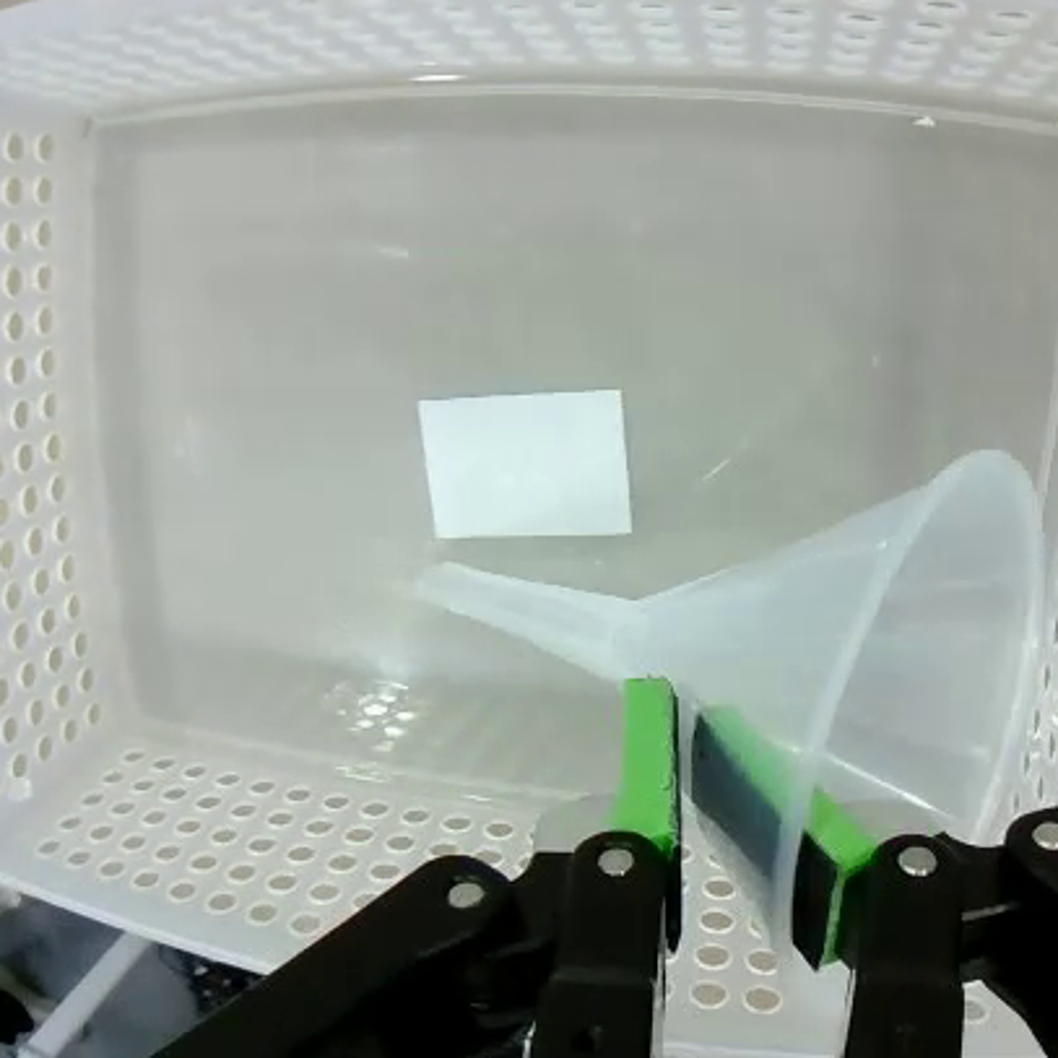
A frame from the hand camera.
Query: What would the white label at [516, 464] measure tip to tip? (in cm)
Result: 5.0 cm
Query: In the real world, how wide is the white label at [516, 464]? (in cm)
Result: 3.4 cm
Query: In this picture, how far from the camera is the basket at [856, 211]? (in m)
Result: 0.203 m
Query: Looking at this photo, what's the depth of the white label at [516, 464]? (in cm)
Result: 22.8 cm
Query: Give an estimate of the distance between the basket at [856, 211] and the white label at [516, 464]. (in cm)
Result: 10.0 cm
